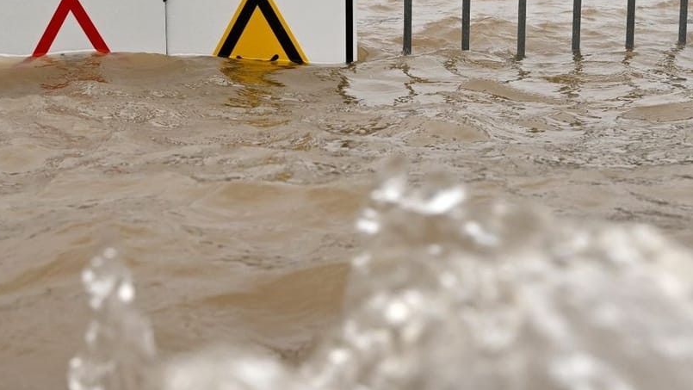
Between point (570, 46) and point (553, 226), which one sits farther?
point (570, 46)

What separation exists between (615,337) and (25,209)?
7.61ft

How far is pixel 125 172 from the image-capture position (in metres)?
3.59

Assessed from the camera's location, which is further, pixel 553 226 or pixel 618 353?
pixel 553 226

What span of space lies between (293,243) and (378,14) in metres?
6.60

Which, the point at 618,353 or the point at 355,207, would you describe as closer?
the point at 618,353

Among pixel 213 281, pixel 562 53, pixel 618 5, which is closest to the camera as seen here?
pixel 213 281

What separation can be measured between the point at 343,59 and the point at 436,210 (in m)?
4.23

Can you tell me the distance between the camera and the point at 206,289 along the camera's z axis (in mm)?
2527

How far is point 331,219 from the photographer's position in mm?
3082

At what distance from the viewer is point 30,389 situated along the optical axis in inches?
79.7

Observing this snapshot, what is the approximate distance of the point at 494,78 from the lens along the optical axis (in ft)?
18.7

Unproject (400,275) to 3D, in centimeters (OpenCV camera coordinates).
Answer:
(7, 11, 155)

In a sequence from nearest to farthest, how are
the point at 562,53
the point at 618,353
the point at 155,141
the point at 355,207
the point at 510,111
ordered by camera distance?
the point at 618,353 → the point at 355,207 → the point at 155,141 → the point at 510,111 → the point at 562,53

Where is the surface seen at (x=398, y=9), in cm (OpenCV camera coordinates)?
(44, -157, 965)

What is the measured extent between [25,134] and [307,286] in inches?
76.1

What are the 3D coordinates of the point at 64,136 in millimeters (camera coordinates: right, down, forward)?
(-1019, -211, 4091)

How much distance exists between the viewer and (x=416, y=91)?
17.3 ft

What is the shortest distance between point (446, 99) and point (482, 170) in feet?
4.67

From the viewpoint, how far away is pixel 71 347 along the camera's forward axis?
2.20 metres

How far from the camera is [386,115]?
4621 mm

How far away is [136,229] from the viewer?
293cm

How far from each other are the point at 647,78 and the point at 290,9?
181cm
